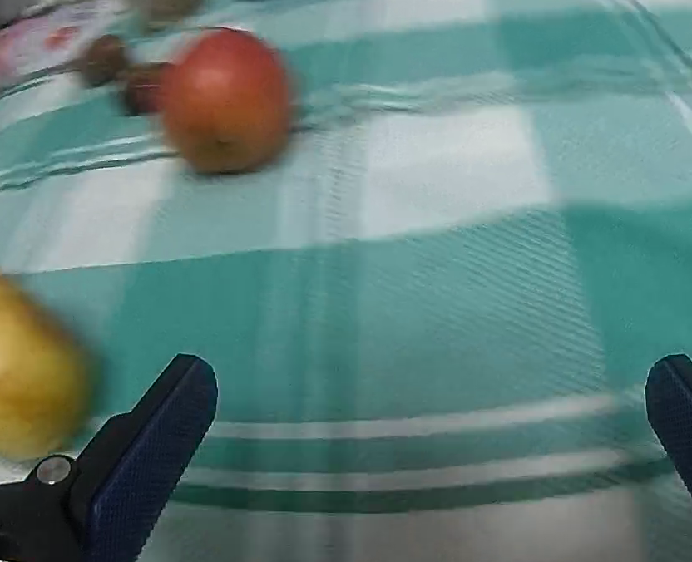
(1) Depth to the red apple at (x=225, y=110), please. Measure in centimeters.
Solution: About 19.6 centimeters.
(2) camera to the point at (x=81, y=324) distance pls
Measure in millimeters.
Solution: About 202 millimeters.
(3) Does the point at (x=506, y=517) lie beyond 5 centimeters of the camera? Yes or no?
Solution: Yes.
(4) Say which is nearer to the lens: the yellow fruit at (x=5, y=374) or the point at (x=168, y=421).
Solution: The point at (x=168, y=421).
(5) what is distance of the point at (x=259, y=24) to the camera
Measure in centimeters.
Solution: About 34.9 centimeters.
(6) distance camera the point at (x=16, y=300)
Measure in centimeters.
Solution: About 14.9 centimeters.
